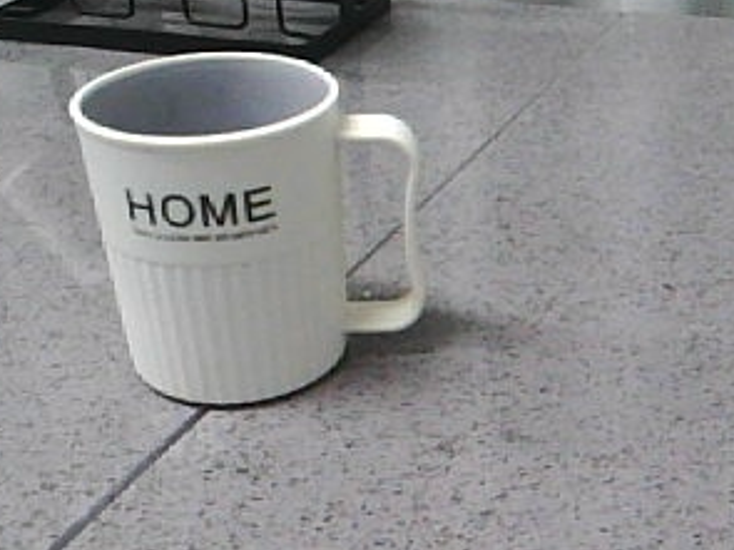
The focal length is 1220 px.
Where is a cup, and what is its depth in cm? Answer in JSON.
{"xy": [212, 150], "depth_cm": 35.6}
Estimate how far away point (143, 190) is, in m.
0.365
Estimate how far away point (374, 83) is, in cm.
68.0
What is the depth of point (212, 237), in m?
0.371
